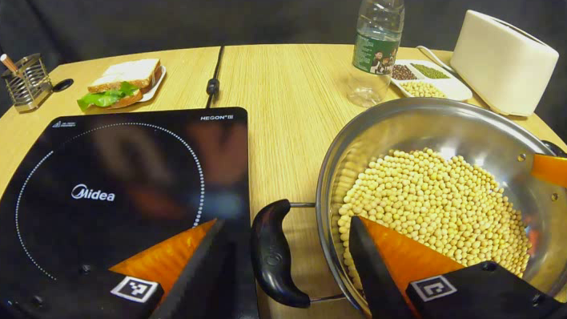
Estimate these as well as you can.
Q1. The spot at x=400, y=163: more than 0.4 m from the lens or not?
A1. No.

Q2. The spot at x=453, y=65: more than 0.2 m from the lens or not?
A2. Yes.

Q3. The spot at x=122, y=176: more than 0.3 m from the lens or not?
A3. No.

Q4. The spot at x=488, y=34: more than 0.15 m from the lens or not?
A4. Yes.

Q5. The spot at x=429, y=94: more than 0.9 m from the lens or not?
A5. No.

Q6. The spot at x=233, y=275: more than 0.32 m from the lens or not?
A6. No.

